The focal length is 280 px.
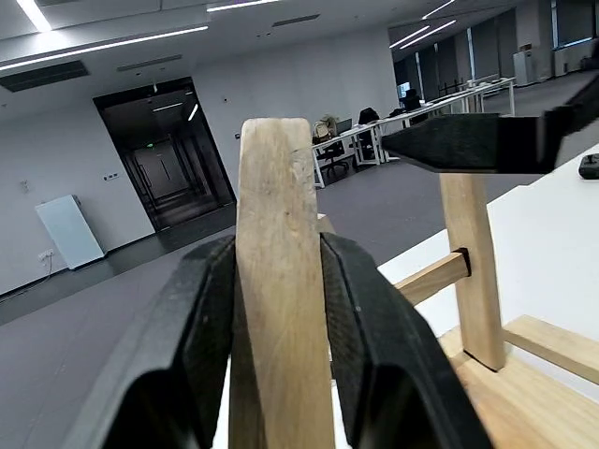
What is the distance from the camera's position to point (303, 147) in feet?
0.333

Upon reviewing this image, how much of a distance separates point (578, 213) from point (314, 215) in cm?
57.9

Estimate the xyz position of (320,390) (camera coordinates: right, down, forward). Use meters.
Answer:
(0.007, 0.043, 0.078)

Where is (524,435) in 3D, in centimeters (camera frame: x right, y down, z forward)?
(15.0, 13.1, 18.3)

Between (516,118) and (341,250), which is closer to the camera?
(341,250)

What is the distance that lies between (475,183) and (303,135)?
14.6cm

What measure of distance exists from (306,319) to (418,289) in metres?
0.149

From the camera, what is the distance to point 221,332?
0.242 feet

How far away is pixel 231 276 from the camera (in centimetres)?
8.5

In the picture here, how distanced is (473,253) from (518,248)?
29.8cm

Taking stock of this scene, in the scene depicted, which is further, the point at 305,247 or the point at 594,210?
the point at 594,210

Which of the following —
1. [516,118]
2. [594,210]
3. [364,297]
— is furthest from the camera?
[594,210]

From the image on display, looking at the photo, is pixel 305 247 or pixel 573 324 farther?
pixel 573 324

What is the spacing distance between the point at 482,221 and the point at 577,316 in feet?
0.655

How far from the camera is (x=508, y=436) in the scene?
0.610 feet

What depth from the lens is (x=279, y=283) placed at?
0.271 feet

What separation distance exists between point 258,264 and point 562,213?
598mm

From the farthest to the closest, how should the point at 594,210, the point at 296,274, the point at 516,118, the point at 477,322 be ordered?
the point at 594,210
the point at 477,322
the point at 516,118
the point at 296,274

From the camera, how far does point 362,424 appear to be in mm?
60

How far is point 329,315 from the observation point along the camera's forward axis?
0.263 ft

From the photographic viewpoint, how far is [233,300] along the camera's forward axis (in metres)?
0.085

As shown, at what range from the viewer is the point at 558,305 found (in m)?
0.305

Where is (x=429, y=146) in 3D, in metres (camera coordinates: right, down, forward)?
(0.065, -0.043, 0.138)
